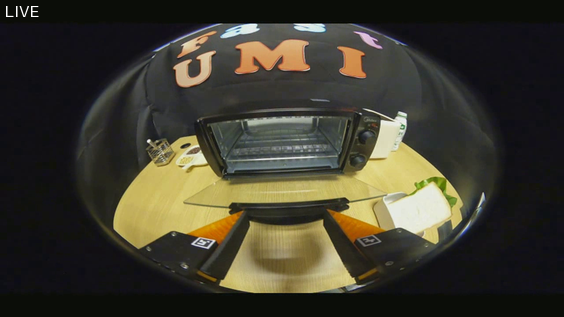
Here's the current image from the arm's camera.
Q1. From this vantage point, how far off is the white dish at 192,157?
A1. Roughly 45.4cm.

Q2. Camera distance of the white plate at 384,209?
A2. Roughly 20.2cm.

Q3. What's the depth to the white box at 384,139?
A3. Roughly 36.0cm.

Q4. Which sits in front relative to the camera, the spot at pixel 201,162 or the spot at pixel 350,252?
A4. The spot at pixel 350,252.

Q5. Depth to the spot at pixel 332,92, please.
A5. Roughly 58.4cm.

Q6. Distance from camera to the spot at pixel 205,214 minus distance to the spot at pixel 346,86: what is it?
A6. Roughly -30.7cm.

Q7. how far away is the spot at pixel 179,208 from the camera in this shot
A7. Roughly 25.6cm.

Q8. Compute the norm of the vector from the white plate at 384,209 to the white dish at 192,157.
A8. Roughly 60.9cm.

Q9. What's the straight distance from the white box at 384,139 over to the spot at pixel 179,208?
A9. Roughly 62.0cm.

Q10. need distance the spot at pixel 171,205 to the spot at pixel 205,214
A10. Roughly 12.6cm.

